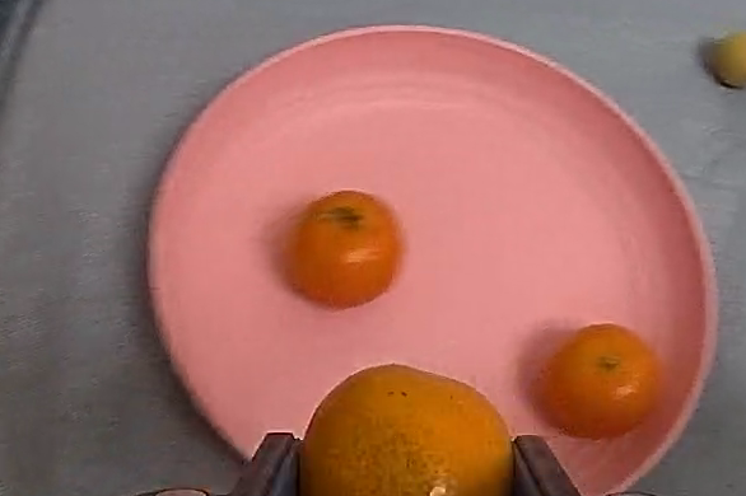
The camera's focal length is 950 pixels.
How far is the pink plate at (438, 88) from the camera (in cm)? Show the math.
Real span ≈ 20.2 cm
Edges: (149, 218), (715, 283)
Span in the image = √((715 - 149)² + (283 - 218)²) = 570 px
Depth = focal length · real span / span in the image = 950 · 20.2 / 570 = 33.7 cm
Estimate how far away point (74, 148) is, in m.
0.322
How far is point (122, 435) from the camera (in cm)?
29.1
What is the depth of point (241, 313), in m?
0.311
